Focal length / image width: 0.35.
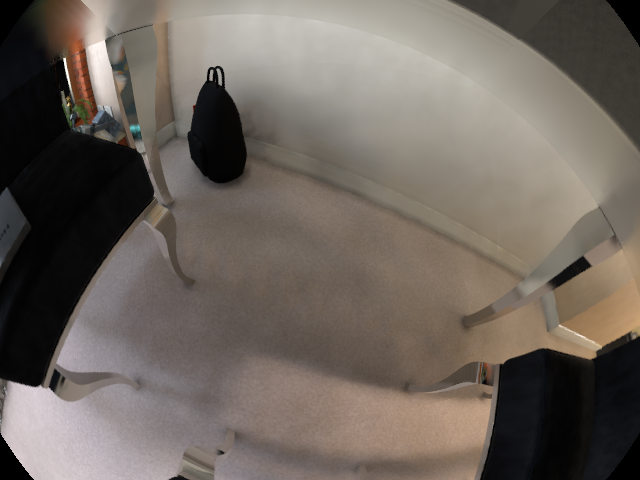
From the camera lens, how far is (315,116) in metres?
0.852

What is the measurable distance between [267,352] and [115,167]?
61.1cm

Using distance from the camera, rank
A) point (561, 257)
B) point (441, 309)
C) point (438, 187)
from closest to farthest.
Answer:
point (561, 257), point (441, 309), point (438, 187)

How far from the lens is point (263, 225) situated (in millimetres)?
872

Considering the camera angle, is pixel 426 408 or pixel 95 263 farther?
pixel 426 408

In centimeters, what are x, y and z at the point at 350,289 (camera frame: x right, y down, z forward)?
(11.0, 17.9, 79.5)

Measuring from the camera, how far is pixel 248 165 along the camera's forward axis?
1.059 m

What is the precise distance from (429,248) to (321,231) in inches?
21.13

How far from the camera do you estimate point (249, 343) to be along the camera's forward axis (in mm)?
614

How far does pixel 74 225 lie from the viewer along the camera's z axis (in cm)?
18.2

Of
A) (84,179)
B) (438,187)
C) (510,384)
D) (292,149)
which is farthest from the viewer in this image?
(292,149)

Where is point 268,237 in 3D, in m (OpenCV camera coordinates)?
(-0.197, -0.010, 0.846)

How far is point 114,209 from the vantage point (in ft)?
0.842

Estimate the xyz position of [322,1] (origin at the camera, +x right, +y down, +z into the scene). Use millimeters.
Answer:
(1, -47, 27)

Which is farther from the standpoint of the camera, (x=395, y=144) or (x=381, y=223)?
(x=381, y=223)

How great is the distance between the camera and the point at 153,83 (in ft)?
1.451

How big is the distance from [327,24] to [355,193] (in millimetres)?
780

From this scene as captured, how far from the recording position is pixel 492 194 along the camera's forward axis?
81.7cm

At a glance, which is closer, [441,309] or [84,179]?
[84,179]

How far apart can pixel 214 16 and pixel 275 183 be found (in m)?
0.872

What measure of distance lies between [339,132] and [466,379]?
0.962 m

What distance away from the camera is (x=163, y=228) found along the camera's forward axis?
0.407 m

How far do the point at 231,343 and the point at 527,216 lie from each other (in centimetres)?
141.0
